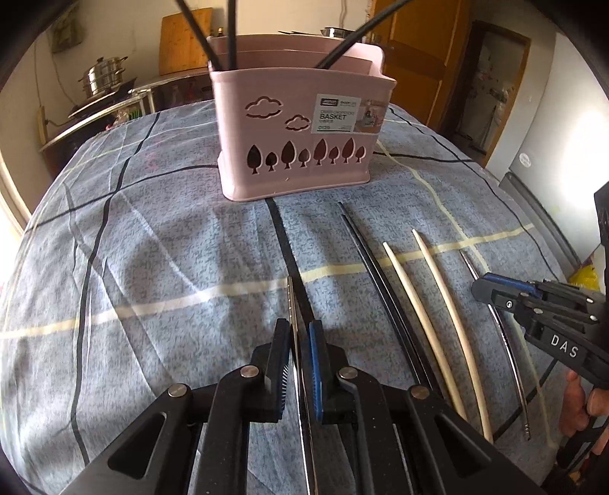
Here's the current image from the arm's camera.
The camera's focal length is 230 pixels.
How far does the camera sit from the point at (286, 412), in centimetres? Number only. 10.0
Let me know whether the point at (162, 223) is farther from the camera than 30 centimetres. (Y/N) N
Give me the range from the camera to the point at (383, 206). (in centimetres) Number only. 19.6
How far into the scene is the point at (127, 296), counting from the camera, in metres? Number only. 0.124
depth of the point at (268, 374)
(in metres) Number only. 0.077
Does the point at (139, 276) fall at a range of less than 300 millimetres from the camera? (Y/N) Y
